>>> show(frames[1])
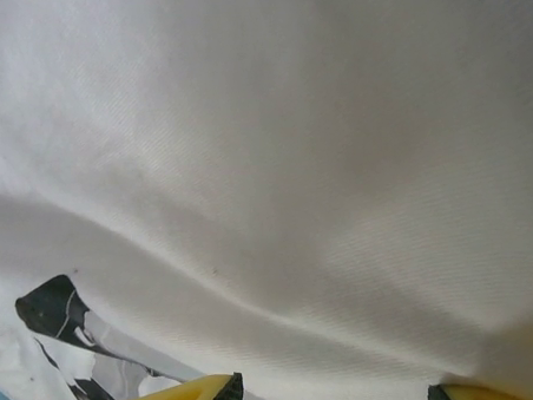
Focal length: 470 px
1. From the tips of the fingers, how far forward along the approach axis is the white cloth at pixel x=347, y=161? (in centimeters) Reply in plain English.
It's 0.6 cm.
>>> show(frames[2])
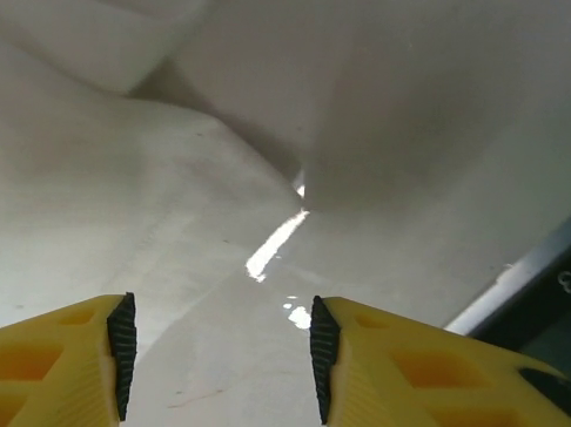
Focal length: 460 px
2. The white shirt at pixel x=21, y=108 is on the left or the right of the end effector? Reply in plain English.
Left for the white shirt at pixel x=21, y=108.
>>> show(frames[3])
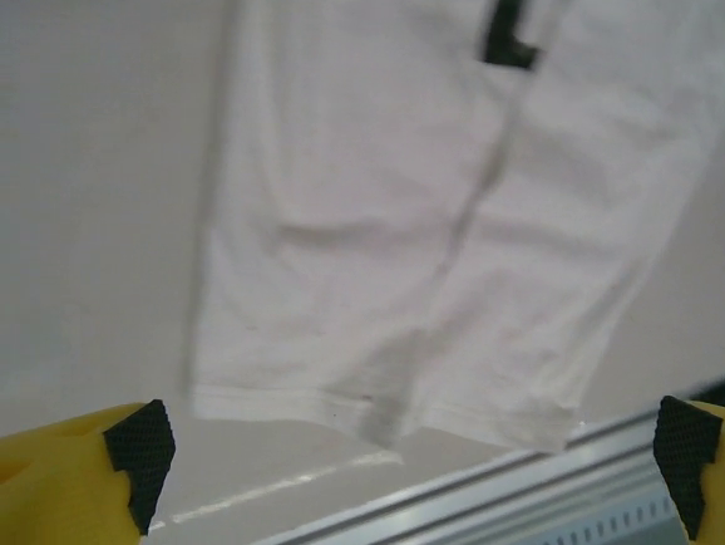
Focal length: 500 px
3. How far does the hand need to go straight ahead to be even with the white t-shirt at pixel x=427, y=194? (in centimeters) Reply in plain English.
About 16.0 cm along the axis.
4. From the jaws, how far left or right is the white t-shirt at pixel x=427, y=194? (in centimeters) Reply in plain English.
Around 1.0 cm right.
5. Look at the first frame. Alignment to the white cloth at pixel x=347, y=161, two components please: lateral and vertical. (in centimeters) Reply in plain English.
Go 0.1 cm right and 4.8 cm up.
